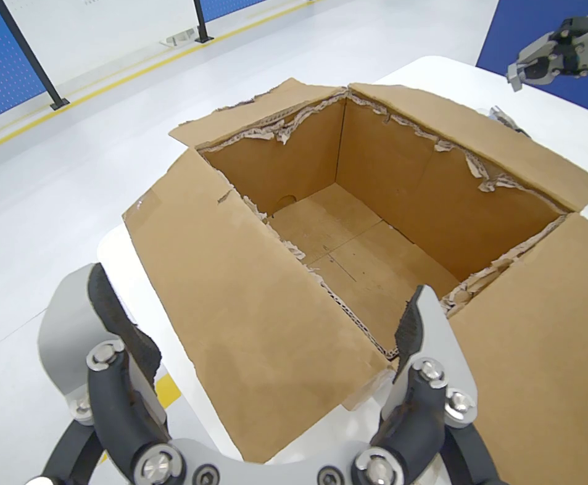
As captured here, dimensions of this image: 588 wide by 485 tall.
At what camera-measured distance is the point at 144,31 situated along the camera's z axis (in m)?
2.395

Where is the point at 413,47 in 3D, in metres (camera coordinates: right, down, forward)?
(0.919, -1.509, 2.455)

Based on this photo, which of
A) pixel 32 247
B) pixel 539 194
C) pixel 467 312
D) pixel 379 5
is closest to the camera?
pixel 467 312

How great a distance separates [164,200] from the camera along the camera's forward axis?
0.338 m

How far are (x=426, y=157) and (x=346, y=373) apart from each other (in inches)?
11.64

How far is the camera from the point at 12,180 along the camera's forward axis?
160.6cm

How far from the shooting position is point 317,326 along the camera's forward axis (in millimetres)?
213

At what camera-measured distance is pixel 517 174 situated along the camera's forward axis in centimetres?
30.8

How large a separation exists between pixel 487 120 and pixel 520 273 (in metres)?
0.236

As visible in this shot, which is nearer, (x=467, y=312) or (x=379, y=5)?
(x=467, y=312)

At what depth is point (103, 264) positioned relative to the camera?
1.408 ft

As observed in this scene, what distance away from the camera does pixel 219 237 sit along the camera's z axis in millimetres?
283

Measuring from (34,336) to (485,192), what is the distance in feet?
4.675

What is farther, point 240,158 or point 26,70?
point 26,70

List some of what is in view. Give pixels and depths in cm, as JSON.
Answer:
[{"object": "box", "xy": [382, 145], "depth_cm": 42.7}]

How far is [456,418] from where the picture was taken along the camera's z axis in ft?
0.264

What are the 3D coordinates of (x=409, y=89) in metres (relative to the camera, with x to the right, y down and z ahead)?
(0.158, -0.209, 0.433)

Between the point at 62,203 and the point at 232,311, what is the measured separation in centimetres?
170.4
